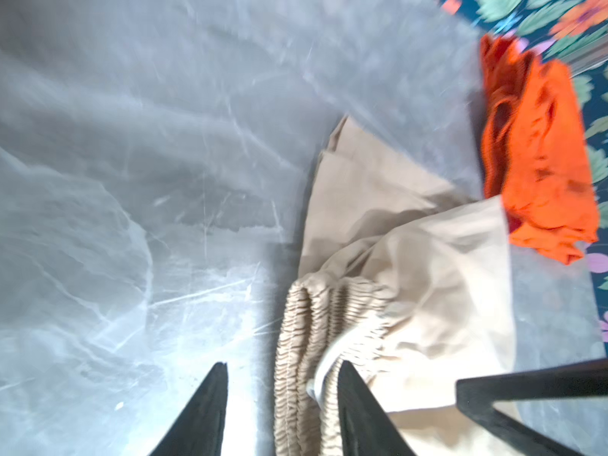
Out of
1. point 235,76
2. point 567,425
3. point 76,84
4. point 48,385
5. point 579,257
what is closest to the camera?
point 48,385

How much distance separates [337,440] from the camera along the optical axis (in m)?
0.154

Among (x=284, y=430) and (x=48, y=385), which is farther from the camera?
(x=284, y=430)

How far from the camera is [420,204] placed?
0.300 metres

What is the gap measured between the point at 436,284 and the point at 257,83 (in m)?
0.215

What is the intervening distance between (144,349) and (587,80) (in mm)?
864

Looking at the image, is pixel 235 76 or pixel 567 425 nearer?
pixel 235 76

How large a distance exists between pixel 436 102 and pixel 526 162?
0.147m

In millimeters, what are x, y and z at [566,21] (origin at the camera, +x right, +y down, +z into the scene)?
(462, -342, 496)

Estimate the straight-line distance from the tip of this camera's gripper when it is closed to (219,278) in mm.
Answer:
104

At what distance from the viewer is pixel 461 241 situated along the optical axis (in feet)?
0.827

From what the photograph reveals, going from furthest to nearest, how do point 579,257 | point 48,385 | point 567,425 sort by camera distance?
point 579,257, point 567,425, point 48,385

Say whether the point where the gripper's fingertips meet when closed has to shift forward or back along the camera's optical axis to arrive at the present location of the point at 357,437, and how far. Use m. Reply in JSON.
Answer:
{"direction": "back", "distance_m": 0.020}

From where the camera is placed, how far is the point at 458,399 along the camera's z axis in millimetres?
136

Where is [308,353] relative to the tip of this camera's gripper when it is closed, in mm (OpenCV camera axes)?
(11, 26, 77)

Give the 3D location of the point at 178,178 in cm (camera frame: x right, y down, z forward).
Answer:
(-9.0, -3.3, 17.6)

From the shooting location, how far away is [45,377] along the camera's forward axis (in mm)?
127

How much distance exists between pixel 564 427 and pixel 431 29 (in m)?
0.553

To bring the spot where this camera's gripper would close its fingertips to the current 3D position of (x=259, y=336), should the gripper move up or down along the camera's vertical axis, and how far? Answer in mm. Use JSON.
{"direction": "down", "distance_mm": 24}

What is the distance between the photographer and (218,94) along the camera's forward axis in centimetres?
19.9

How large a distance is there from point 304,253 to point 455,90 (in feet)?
1.084

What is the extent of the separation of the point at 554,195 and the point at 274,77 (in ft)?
1.336

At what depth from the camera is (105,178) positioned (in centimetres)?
15.3

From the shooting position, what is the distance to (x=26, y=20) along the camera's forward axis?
0.144 metres

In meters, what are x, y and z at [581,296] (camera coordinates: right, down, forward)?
(0.479, 0.110, 0.481)

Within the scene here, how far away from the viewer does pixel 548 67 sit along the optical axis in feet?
1.449

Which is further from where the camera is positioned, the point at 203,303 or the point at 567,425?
the point at 567,425
